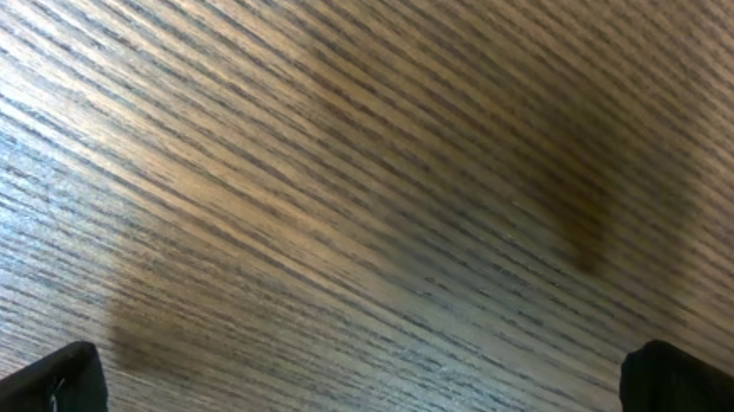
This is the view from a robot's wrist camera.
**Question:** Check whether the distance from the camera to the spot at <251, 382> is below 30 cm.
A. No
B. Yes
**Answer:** B.

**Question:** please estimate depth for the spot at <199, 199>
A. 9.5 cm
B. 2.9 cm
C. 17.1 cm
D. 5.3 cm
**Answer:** A.

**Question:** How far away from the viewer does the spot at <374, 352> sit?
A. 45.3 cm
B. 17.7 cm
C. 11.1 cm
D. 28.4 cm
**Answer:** C.

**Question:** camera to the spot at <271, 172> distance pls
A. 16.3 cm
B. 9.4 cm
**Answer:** B.

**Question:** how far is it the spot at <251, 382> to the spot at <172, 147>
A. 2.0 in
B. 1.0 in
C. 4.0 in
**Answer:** A.

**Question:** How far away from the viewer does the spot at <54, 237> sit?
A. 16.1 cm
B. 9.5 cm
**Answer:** B.

